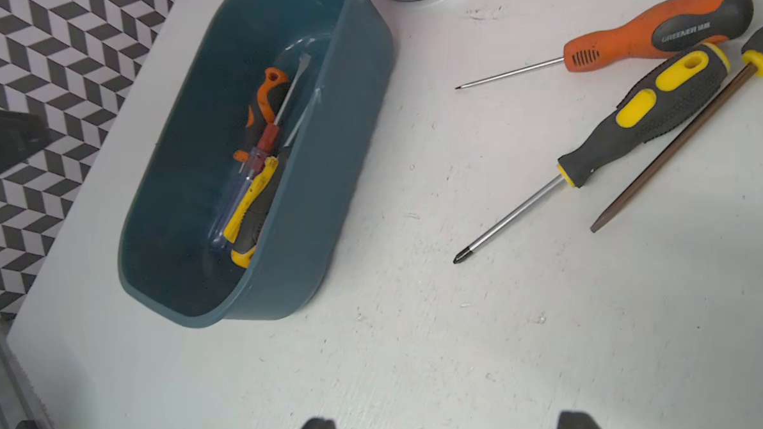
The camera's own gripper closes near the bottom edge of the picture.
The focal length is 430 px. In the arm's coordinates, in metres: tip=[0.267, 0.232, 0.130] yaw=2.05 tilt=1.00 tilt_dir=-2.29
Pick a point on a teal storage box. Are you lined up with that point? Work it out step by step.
Teal storage box: pixel (344, 155)
Where the gripper would land, going straight down: (552, 413)
Offset right in the picture ≈ -0.108 m
Offset up in the picture ≈ 0.135 m
Picture right, in the arm's axes = (cos(yaw), sin(yaw)) = (cos(2.05), sin(2.05)) = (-0.461, 0.887)
Picture up, in the arm's axes = (-sin(yaw), cos(yaw)) = (-0.887, -0.461)
Move = offset right * picture right + offset up * picture up = -0.108 * (-0.461, 0.887) + 0.135 * (-0.887, -0.461) = (-0.070, -0.158) m
Goal = tip + move = (0.267, 0.232) + (-0.070, -0.158) = (0.197, 0.074) m
Distance to move = sqrt((-0.070)^2 + (-0.158)^2) = 0.173 m
Lined up (within 0.02 m)? 0.173 >= 0.02, so no
